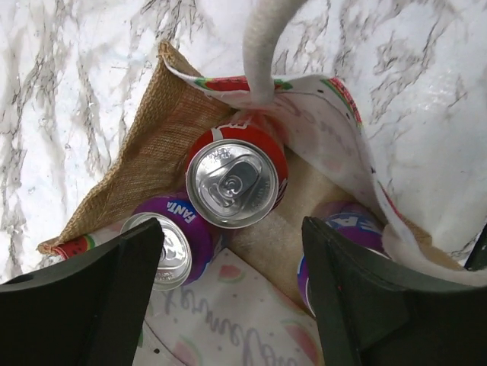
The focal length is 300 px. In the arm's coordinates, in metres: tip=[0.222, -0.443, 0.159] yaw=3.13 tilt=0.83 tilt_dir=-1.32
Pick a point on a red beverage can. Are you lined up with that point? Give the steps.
Red beverage can: at (237, 165)
Where the gripper would land if lowered vertically: (245, 215)
Error right in the image ≈ -0.003 m
Error up in the image ≈ 0.029 m
Image right, in the arm's axes = (cos(yaw), sin(yaw)) = (cos(3.13), sin(3.13)) = (-1.000, 0.012)
Image up, in the arm's axes = (-sin(yaw), cos(yaw)) = (-0.012, -1.000)
Move = error right × image right + error up × image up = -0.003 × (-1.000, 0.012) + 0.029 × (-0.012, -1.000) = (0.003, -0.029) m
New position = tip + move = (0.222, -0.443) + (0.003, -0.029) = (0.225, -0.472) m
Length of the move = √(0.003² + (-0.029)²) = 0.029 m
Lined up (within 0.02 m)? 0.029 ≥ 0.02, so no
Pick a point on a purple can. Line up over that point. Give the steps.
Purple can: at (193, 242)
Where the gripper would land if lowered vertically: (245, 215)
Error right in the image ≈ -0.036 m
Error up in the image ≈ -0.019 m
Image right, in the arm's axes = (cos(yaw), sin(yaw)) = (cos(3.13), sin(3.13)) = (-1.000, 0.012)
Image up, in the arm's axes = (-sin(yaw), cos(yaw)) = (-0.012, -1.000)
Move = error right × image right + error up × image up = -0.036 × (-1.000, 0.012) + (-0.019) × (-0.012, -1.000) = (0.036, 0.019) m
New position = tip + move = (0.222, -0.443) + (0.036, 0.019) = (0.258, -0.424) m
Length of the move = √(0.036² + 0.019²) = 0.041 m
Already lined up (within 0.02 m)? 0.041 ≥ 0.02, so no
